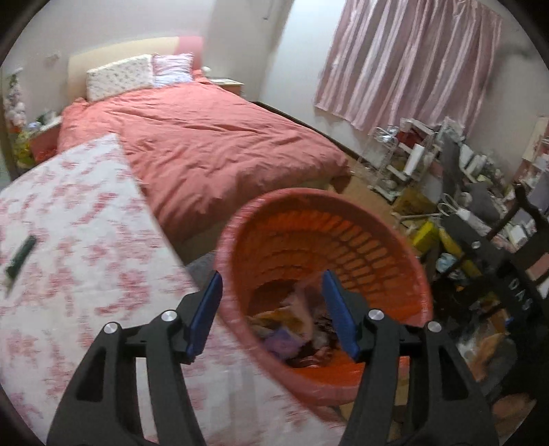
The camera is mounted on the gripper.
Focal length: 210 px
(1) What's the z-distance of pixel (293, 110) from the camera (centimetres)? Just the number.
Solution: 248.7
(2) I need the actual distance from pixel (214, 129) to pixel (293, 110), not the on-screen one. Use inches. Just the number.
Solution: 76.3
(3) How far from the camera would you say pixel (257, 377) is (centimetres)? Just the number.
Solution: 11.7
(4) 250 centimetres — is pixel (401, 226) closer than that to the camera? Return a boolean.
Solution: True
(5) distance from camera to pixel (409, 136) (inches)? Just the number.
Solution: 53.8
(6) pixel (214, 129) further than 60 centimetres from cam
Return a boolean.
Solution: True
